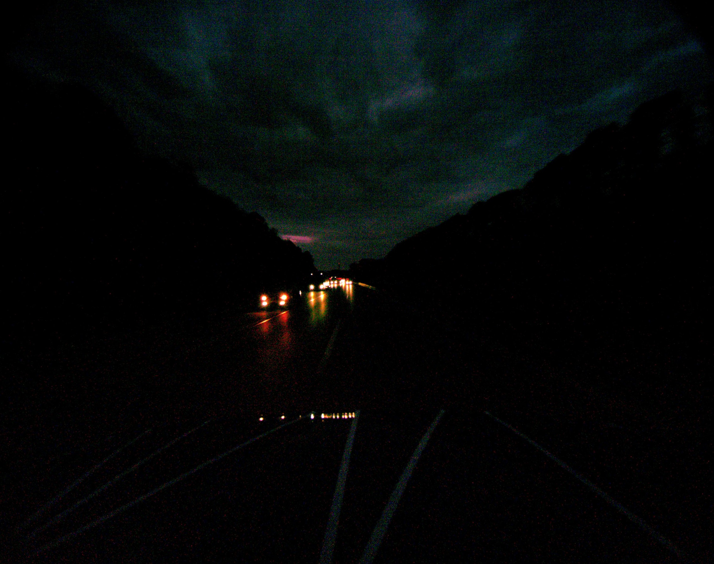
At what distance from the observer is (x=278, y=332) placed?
8735 millimetres

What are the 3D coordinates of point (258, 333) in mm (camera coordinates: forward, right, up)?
(8686, -3450, -1681)

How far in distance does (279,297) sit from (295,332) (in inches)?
318

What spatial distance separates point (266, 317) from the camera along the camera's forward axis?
12.7 metres

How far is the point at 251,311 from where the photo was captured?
1556cm

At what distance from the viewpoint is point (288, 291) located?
1794cm

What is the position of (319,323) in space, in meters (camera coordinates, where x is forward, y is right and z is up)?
(10.18, -1.56, -1.58)

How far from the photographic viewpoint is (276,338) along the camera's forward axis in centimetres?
774

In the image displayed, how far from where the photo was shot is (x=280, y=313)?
46.3 ft

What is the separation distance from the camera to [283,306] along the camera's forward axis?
1587 cm

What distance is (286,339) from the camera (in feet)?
24.7

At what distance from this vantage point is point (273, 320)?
11599mm

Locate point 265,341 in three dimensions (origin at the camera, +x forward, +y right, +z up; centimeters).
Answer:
(743, -277, -167)

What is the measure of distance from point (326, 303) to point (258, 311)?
5254 millimetres
